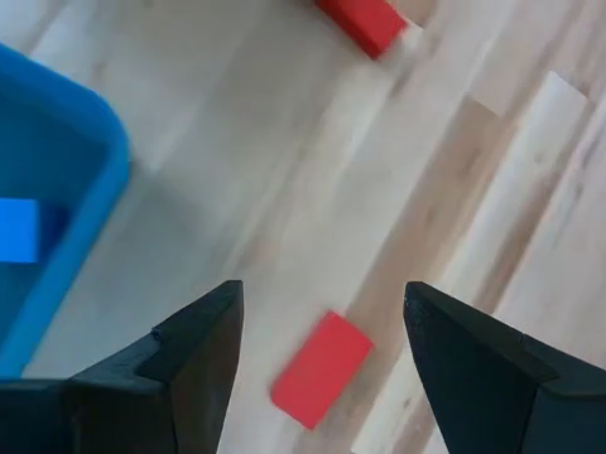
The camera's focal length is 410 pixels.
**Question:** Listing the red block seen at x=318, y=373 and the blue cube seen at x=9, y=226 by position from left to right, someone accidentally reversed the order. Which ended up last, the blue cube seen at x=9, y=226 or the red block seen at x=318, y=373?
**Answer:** the blue cube

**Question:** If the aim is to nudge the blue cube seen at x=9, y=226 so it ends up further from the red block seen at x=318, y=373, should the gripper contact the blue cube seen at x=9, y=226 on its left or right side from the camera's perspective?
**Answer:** right

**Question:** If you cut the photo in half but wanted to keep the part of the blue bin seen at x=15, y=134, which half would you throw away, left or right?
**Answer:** right

